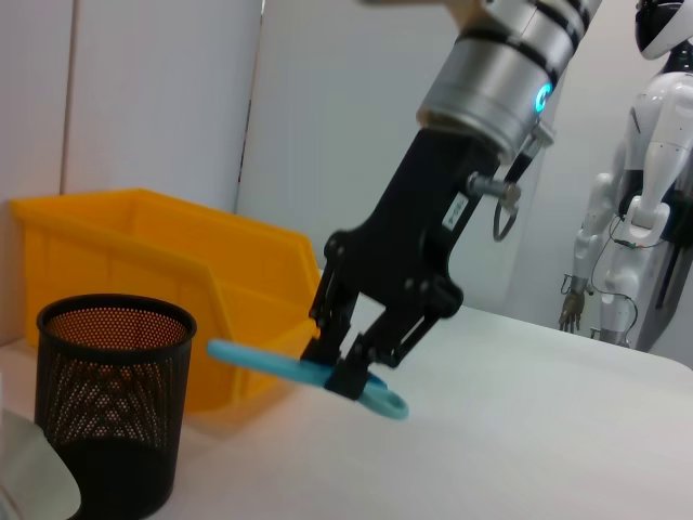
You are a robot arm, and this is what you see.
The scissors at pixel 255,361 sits 35.4 cm from the camera.
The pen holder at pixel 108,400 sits 33.7 cm from the camera.
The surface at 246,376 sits 44.8 cm from the camera.
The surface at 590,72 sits 240.5 cm from the camera.
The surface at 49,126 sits 51.7 cm from the camera.
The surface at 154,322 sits 40.2 cm from the camera.
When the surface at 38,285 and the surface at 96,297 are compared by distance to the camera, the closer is the surface at 96,297.
